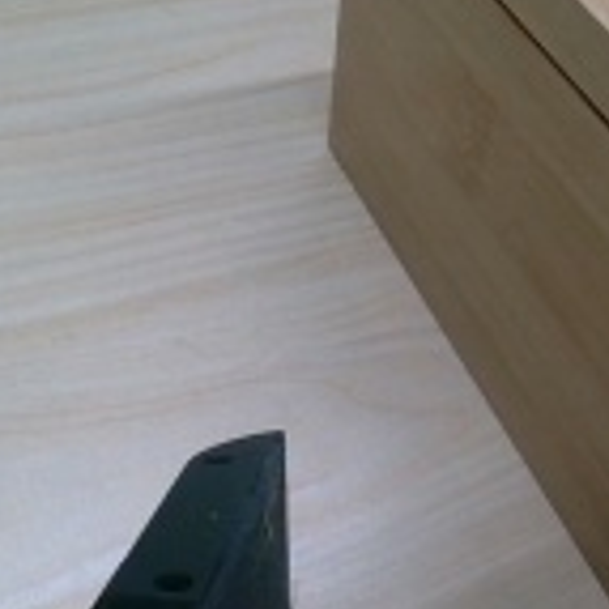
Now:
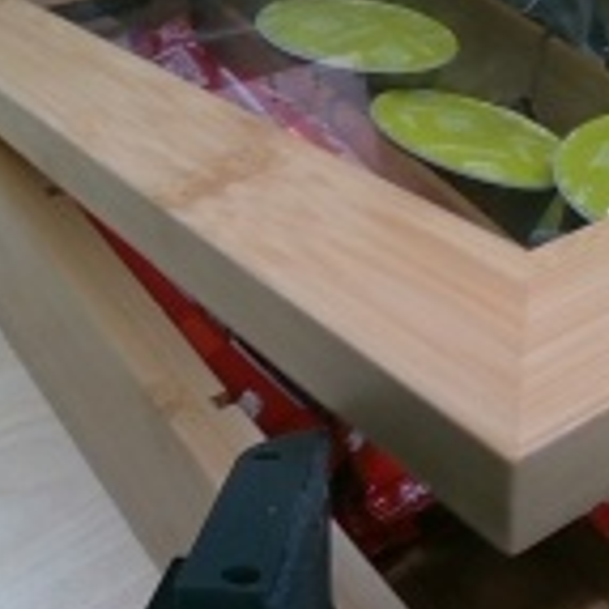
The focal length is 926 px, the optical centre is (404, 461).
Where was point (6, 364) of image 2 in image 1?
[379, 257]
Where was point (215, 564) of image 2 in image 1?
on the gripper
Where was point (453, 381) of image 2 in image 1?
out of view
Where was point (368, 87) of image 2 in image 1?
out of view
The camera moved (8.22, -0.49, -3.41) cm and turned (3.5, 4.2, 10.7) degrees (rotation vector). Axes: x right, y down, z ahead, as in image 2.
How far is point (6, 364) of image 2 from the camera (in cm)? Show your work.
In image 1: (379, 257)
Lens distortion: small
Without the rotation = (379, 257) rotated by (-3.5, -4.2, -10.7) degrees = (280, 329)
Parallax in x = 280 - 6 = 274 px
Pixels from centre = 280 - 404 = -124 px
Depth = (focal length * move right - pixels from centre * move ahead) / parallax = (926 * 8.22 - (-124) * (-3.41)) / 274 = (7611.72 - 422.84) / 274 = 7188.88 / 274 = 26.2 cm
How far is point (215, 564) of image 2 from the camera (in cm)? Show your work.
In image 1: it moves with the camera, so can't triangulate
Depth by eye ~ 7.7 cm
